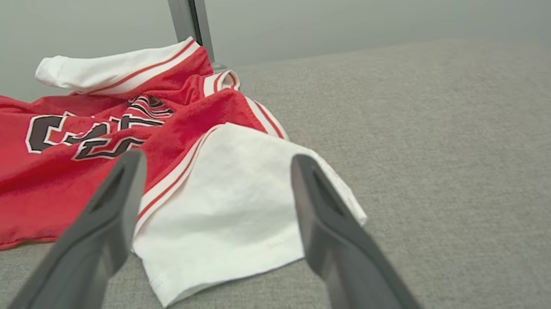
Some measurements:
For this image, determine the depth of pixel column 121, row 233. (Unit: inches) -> Its depth is about 3.2 in.
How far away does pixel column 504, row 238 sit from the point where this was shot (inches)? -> Around 8.9 in.
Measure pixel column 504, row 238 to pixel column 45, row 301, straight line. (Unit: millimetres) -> It comes to 237 mm.
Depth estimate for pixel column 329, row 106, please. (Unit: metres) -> Roughly 0.338 m.
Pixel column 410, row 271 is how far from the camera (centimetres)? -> About 21.1 cm.
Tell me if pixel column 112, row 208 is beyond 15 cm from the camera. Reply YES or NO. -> NO
